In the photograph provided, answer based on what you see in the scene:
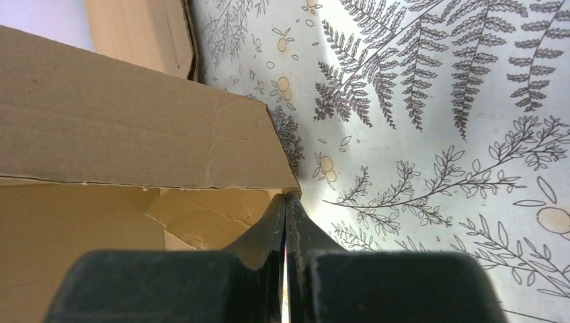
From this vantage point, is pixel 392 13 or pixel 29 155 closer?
pixel 29 155

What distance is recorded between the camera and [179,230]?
0.738 ft

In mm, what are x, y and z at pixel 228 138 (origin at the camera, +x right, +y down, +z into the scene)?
(-31, -13, 150)

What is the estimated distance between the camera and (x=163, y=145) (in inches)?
4.91

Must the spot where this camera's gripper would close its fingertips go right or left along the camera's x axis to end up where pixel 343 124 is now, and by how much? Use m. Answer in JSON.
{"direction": "right", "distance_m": 0.031}

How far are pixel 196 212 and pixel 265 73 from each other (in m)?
0.118

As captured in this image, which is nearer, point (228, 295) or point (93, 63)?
point (228, 295)

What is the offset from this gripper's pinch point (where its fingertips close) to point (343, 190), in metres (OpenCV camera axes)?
(0.034, -0.003, 0.021)

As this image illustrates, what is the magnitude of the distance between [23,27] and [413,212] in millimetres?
826

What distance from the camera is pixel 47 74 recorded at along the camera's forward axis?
0.366ft

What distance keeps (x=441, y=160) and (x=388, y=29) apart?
6.2 cm

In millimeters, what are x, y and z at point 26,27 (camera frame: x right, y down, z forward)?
(-547, -288, 603)

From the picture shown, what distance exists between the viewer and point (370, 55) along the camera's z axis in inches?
5.41

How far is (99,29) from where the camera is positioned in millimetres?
572

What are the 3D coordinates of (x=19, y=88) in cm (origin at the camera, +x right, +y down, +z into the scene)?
(-9.6, -2.7, 10.3)

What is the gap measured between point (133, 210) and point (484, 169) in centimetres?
23.5

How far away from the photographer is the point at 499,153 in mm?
106

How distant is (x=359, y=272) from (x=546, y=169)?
0.102m

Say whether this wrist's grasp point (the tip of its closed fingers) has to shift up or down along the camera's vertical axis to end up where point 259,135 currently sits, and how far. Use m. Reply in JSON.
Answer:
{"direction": "up", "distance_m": 0.035}

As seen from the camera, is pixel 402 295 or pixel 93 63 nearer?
pixel 402 295

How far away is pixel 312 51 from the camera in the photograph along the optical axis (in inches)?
6.46

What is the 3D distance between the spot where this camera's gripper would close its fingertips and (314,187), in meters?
0.044

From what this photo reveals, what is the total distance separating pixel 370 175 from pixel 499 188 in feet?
0.190

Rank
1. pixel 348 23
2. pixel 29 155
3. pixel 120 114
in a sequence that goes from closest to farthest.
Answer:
pixel 29 155
pixel 120 114
pixel 348 23

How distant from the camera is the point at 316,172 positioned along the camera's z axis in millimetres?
185

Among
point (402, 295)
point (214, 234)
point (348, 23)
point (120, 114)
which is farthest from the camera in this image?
point (214, 234)

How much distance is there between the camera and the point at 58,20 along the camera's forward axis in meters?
0.634
